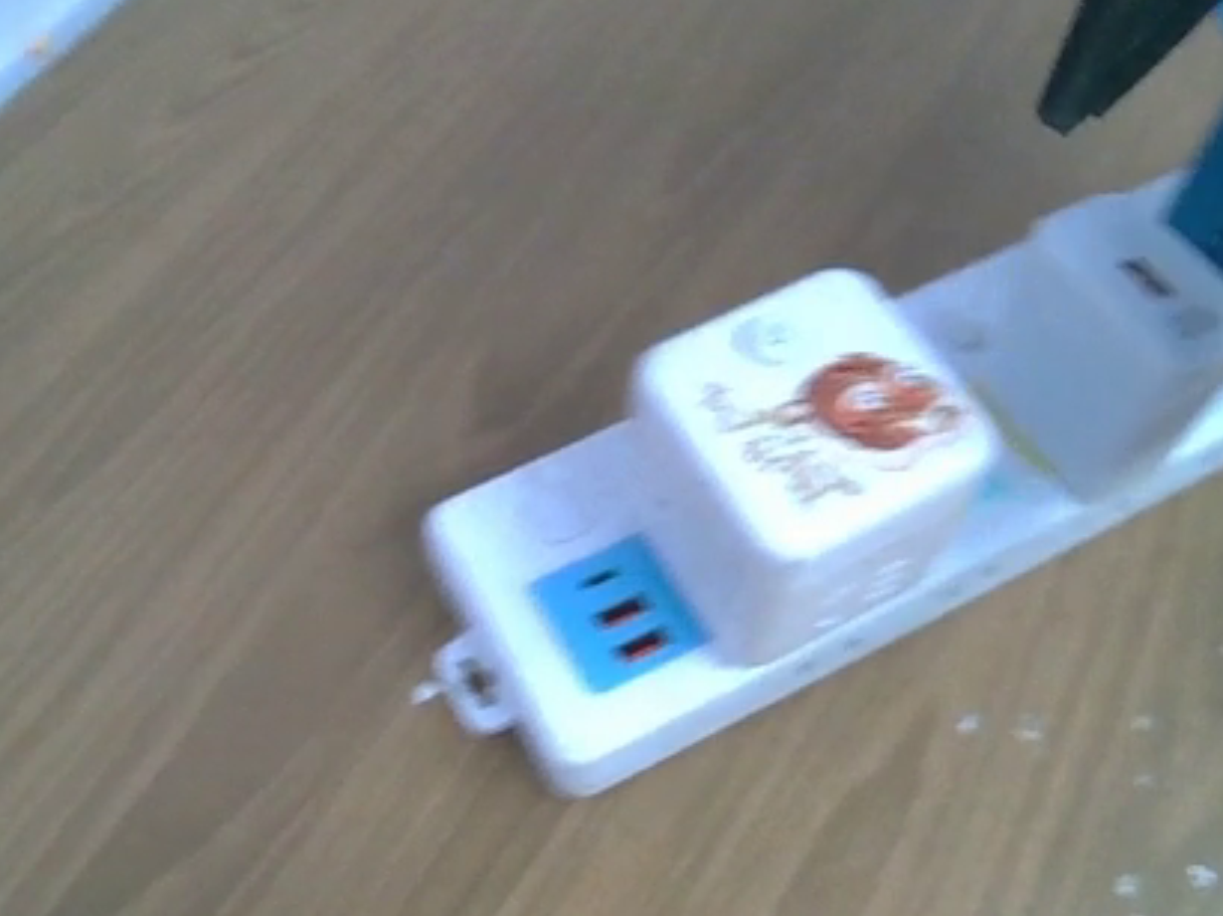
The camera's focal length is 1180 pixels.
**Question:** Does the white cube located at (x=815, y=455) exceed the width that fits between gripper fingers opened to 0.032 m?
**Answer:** yes

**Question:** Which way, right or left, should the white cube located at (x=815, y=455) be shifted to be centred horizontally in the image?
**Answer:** left

